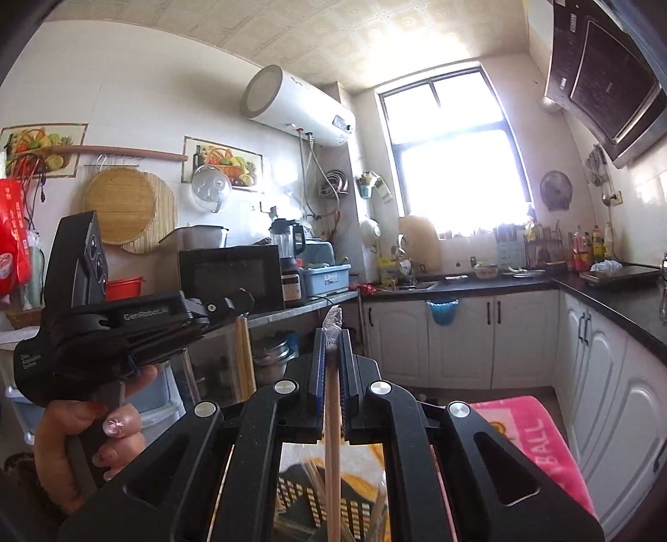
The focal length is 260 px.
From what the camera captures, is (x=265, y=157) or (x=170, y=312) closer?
(x=170, y=312)

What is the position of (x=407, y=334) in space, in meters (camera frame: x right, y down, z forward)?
(0.467, 0.367, 1.500)

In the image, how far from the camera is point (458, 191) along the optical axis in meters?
1.828

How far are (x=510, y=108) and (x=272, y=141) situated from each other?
6.379 feet

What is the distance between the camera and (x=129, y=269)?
86.1 centimetres

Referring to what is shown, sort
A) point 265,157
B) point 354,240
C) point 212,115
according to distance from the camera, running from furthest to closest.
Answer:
point 354,240
point 265,157
point 212,115

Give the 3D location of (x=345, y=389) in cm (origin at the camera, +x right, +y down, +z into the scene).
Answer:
(0.5, 3.9, 8.1)

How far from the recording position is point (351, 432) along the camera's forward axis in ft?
0.215

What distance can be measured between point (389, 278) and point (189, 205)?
1.498 metres

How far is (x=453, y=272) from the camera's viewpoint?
1824mm

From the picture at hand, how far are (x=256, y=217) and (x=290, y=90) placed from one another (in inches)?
33.10

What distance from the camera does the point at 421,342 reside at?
1.450 meters

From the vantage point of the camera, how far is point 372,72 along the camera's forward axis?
1.821 m

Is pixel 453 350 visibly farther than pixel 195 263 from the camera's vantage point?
Yes

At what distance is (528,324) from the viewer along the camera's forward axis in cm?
106.5

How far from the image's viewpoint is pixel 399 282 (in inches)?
72.84

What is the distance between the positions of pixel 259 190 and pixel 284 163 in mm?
351

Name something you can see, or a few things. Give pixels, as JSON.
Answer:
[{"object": "black perforated plastic utensil basket", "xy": [354, 515]}]
